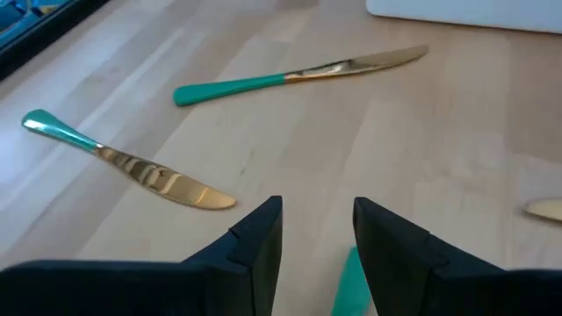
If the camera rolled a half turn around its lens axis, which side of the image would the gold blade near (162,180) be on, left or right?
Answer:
right
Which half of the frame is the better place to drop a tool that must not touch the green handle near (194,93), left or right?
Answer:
right
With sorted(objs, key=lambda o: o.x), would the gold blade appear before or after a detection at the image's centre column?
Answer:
before
